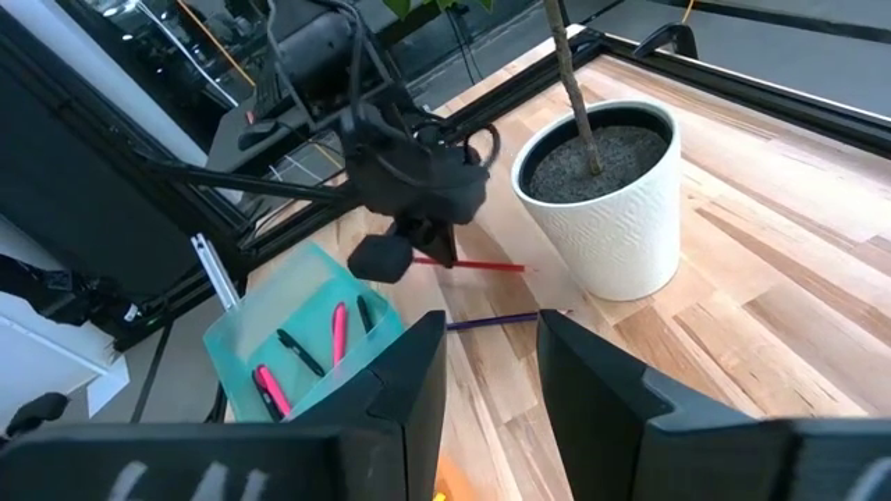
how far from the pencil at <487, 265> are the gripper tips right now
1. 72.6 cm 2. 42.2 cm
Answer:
2
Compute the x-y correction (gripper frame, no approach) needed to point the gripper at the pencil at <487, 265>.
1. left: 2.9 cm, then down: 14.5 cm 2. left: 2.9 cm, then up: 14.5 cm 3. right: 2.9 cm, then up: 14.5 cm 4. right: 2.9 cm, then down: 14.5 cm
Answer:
4
